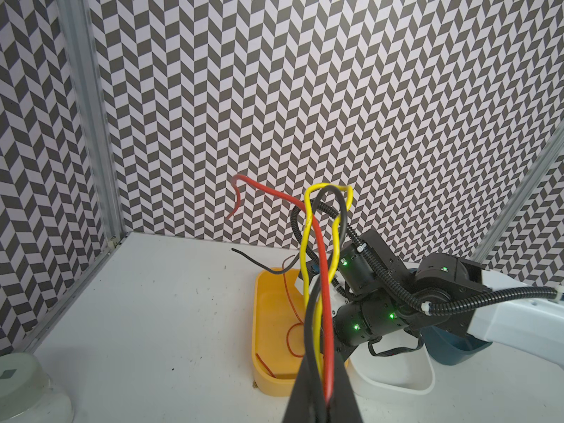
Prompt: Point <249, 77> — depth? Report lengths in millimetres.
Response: 580 mm

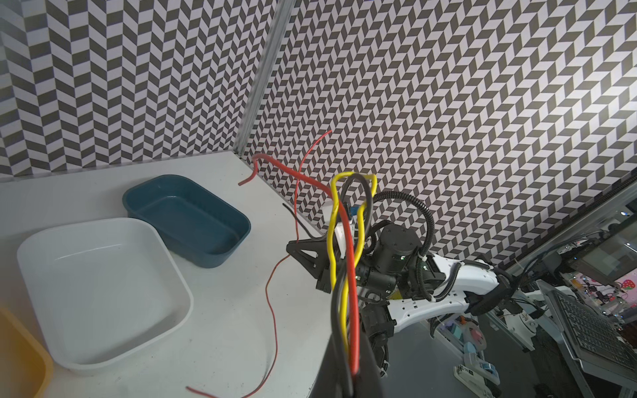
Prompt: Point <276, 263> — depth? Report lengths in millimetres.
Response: 670 mm

